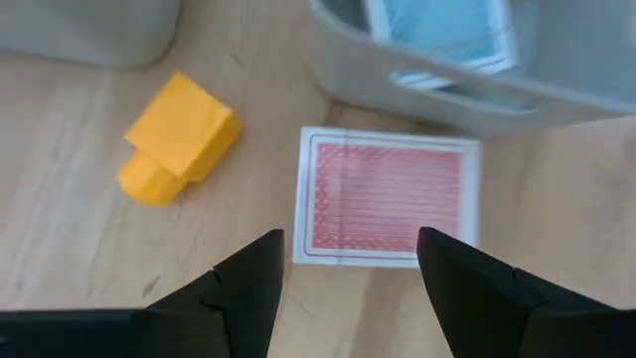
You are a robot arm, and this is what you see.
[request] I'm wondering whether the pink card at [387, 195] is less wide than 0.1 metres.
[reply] yep
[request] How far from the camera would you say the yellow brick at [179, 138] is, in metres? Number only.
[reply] 0.138
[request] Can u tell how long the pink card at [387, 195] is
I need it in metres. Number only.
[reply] 0.093
